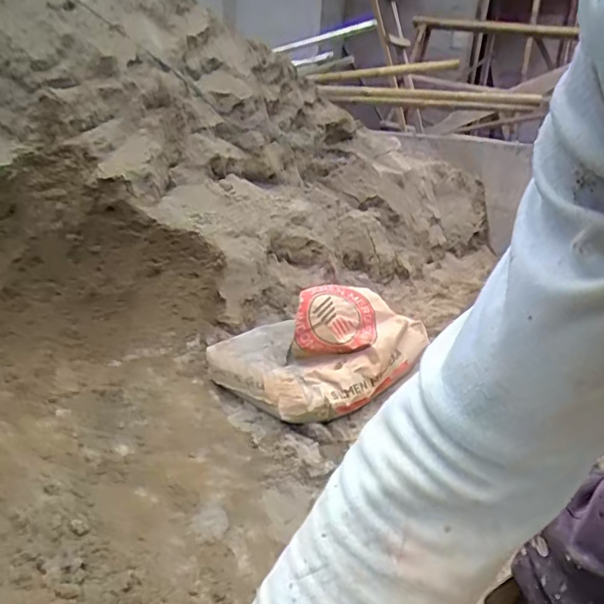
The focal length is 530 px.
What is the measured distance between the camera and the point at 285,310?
176.8cm

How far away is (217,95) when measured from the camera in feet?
5.977

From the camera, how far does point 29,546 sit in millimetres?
903

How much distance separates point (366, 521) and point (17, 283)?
143.1cm

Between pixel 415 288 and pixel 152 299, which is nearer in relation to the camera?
pixel 152 299

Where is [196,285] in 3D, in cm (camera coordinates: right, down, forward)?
(-31.7, -5.1, 158.9)

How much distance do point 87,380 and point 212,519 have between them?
0.565 m

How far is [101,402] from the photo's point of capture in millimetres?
1304

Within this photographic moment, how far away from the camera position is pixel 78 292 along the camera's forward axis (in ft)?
4.971

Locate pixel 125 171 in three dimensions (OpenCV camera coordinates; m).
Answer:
(-0.495, -0.365, 1.489)

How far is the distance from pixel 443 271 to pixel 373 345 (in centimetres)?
124.3

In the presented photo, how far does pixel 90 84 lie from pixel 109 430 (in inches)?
36.10

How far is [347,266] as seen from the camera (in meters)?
2.053

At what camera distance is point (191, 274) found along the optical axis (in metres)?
1.592

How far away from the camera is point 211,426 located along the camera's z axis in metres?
1.272

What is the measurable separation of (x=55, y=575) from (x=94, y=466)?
277 millimetres

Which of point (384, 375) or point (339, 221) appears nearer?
point (384, 375)

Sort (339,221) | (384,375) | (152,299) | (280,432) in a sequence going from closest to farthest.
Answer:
(280,432) < (384,375) < (152,299) < (339,221)

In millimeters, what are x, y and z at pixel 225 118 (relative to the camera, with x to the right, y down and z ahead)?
(-268, -639, 1848)

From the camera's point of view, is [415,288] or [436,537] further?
[415,288]

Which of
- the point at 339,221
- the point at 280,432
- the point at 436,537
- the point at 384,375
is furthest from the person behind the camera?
the point at 339,221

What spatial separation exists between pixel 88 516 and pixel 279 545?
0.356m

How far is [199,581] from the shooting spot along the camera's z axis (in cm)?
90.0
